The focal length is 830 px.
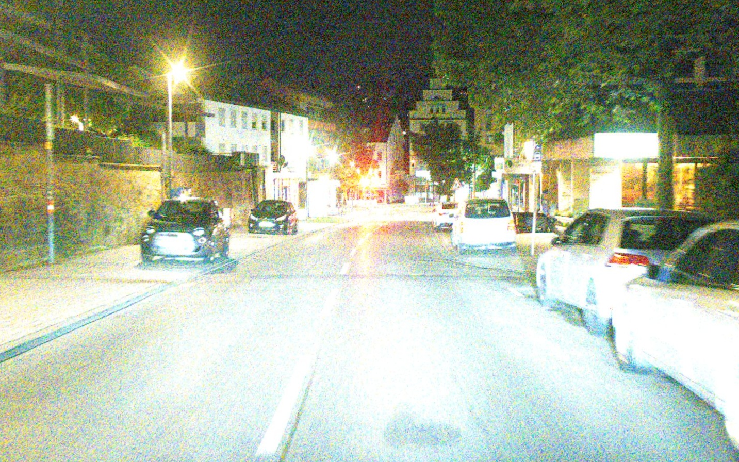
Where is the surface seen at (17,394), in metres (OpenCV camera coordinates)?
(-2.89, 1.27, 7.00)

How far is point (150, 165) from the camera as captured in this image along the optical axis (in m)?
33.0

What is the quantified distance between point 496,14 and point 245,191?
1138 inches

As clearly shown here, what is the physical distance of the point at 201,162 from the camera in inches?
1626

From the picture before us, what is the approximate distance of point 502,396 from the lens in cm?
661

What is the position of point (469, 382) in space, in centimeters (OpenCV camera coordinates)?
(85, 122, 709)

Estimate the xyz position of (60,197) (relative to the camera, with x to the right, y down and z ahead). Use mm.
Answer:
(-7459, -772, 20323)

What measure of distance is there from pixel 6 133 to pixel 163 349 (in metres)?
12.9

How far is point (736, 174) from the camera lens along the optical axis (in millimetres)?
15457

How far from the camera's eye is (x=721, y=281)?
228 inches

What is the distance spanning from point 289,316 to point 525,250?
15.1 meters

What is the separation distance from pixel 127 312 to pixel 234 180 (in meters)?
33.4

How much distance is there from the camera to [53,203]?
19.0 m

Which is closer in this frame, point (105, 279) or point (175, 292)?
point (175, 292)

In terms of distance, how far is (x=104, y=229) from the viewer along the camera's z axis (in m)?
23.9

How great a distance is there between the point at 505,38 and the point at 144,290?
52.2 feet

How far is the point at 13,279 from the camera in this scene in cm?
1544

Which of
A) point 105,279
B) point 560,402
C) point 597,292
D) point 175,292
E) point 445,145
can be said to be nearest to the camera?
point 560,402

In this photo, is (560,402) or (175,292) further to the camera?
(175,292)

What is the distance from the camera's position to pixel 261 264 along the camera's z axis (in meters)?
20.7

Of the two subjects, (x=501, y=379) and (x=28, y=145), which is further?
(x=28, y=145)

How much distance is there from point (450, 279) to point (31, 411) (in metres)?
10.6

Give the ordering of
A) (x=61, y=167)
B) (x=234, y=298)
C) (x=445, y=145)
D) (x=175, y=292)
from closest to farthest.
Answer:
(x=234, y=298) → (x=175, y=292) → (x=61, y=167) → (x=445, y=145)
